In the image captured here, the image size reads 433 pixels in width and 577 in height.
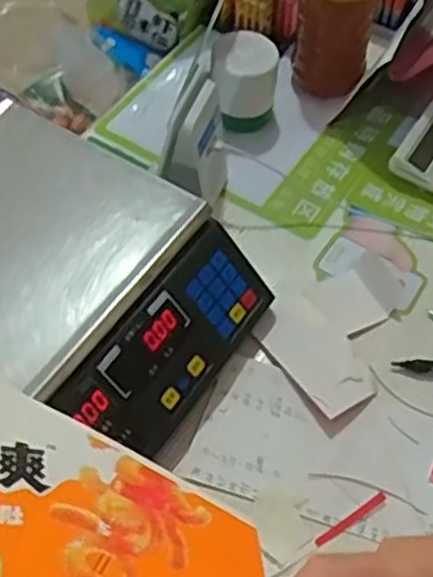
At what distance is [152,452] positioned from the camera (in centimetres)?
59.5

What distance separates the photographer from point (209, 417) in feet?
2.131

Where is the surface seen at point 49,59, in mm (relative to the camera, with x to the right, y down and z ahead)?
(-191, -262, 878)

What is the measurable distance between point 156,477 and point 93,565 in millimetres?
50

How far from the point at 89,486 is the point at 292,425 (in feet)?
1.262

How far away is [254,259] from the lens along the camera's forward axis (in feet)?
2.450

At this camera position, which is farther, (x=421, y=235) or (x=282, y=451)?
(x=421, y=235)

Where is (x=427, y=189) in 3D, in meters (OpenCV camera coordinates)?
(0.231, -0.106, 0.788)

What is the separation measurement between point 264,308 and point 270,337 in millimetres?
29

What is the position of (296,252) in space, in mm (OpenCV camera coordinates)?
(84, -37, 756)

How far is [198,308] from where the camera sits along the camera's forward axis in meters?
0.638

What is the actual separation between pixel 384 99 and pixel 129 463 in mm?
697

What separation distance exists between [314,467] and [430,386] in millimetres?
140

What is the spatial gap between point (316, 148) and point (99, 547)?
2.149ft

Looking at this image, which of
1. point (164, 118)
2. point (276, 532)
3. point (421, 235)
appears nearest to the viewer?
point (276, 532)

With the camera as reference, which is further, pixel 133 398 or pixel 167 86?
pixel 167 86

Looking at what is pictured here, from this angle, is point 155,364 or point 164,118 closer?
point 155,364

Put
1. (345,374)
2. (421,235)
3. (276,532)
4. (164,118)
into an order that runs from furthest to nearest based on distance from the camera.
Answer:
(164,118), (421,235), (345,374), (276,532)

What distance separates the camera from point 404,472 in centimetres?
62.3

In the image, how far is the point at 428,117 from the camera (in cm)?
81.5

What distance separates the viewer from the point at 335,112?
0.843 meters

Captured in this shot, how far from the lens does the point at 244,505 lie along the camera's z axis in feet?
1.994

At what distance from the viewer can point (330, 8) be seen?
77.8 cm
